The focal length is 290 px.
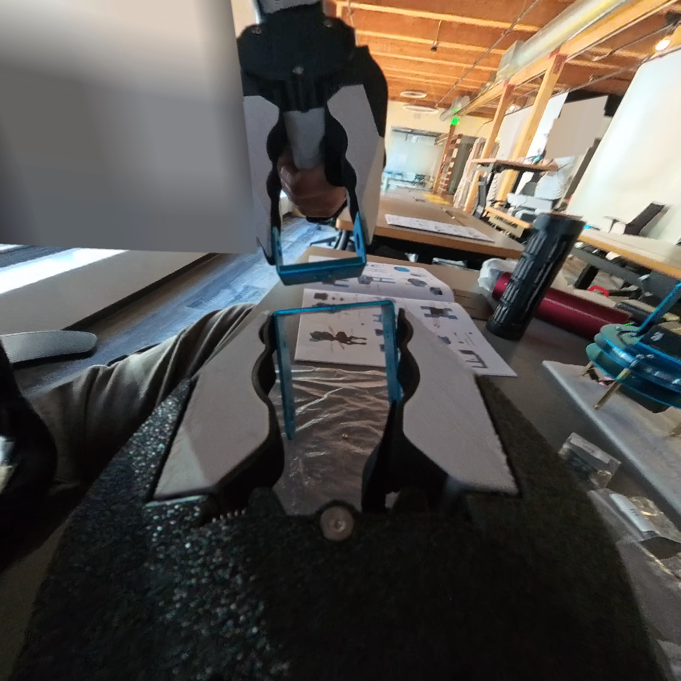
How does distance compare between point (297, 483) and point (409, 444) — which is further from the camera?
point (297, 483)

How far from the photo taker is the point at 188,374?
45.0cm

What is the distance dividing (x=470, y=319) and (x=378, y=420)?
30.5 cm

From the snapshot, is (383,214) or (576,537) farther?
(383,214)

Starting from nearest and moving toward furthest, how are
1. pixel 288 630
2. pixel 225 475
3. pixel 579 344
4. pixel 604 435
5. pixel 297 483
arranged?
pixel 288 630 → pixel 225 475 → pixel 297 483 → pixel 604 435 → pixel 579 344

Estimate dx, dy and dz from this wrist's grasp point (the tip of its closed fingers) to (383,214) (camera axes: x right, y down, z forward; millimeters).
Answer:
(206, -581, 1195)

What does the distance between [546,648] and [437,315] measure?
1.560 ft

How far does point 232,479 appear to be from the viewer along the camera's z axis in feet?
0.207

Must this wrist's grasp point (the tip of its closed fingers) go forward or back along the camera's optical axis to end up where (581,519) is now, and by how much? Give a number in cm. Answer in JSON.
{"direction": "back", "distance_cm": 9.7}

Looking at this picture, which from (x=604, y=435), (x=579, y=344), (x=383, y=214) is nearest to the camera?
(x=604, y=435)

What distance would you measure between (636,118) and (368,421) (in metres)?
7.218

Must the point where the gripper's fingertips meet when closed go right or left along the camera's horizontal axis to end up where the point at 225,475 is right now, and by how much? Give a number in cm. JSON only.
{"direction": "left", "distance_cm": 2.5}

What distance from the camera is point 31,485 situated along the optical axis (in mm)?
301

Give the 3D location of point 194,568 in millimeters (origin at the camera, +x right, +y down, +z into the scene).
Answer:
(-23, 37, 46)

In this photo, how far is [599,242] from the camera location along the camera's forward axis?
5.089 feet

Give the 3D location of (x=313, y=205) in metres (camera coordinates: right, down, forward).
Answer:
(-0.023, -0.113, 0.239)

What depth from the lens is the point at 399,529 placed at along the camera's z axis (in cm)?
5.1

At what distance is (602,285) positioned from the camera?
3426 millimetres

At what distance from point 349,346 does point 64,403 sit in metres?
0.397

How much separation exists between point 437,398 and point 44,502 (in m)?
0.451

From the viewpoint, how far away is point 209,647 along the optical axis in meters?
0.039

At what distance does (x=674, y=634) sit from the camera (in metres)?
0.166

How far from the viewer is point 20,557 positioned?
27.1 cm

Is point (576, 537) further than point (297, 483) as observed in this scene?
No

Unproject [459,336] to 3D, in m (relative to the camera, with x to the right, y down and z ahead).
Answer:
(0.183, -0.006, 0.441)

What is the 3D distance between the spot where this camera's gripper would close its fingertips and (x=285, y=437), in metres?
0.144

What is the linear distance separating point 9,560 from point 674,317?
911 millimetres
